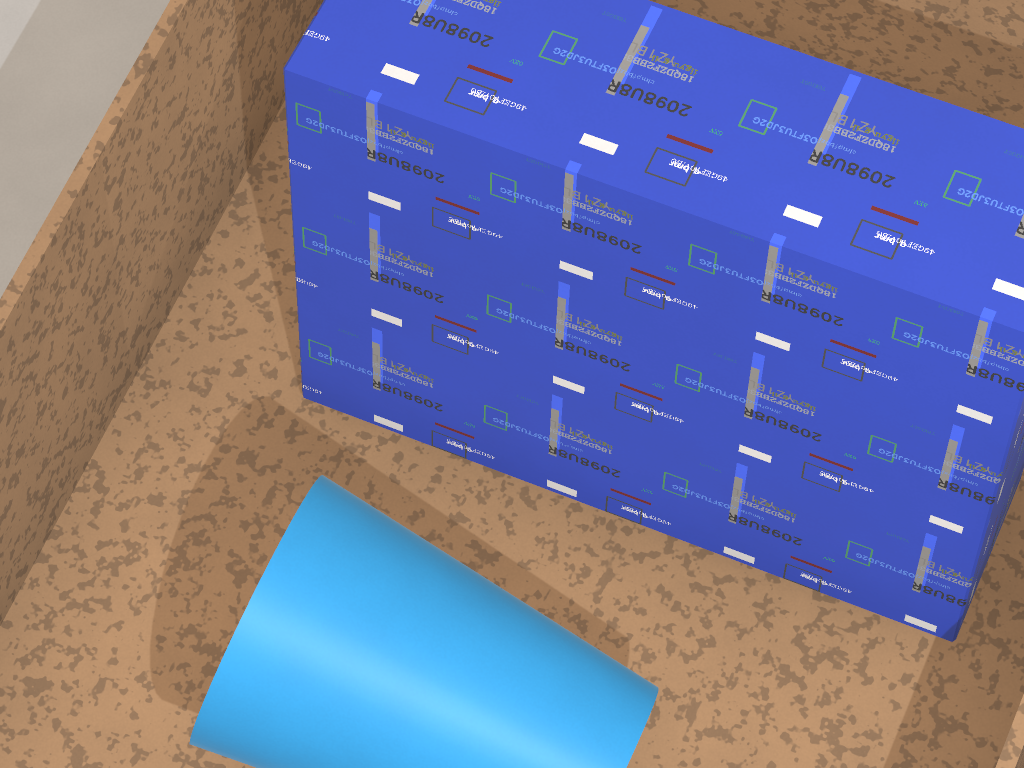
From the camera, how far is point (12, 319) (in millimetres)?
904

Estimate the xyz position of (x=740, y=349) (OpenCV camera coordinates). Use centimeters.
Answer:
(6.2, -0.9, 89.4)

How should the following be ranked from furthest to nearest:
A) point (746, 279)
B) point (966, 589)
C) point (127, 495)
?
point (127, 495) > point (966, 589) > point (746, 279)

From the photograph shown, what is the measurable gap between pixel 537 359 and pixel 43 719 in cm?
18.2

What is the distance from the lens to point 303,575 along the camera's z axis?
0.877 metres

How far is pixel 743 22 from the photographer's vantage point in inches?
41.09

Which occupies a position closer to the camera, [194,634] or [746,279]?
[746,279]

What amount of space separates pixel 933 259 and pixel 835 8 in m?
0.188

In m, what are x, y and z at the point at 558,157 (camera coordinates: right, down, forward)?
(0.012, -0.059, 0.863)

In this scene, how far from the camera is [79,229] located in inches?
36.61

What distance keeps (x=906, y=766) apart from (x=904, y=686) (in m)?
0.025

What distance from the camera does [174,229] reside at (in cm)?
101.0

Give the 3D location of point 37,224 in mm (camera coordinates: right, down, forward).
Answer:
(-151, -51, 1053)

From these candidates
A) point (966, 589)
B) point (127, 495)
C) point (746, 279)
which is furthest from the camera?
point (127, 495)

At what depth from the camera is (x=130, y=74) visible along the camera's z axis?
0.936 meters

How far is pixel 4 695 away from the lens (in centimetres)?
97.5

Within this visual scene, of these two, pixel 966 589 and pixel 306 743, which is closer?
pixel 306 743

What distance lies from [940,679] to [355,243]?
0.216m

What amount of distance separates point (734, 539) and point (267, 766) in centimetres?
16.4

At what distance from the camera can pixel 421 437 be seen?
100.2cm

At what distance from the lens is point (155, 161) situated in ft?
3.185

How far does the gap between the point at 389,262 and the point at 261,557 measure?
114 millimetres
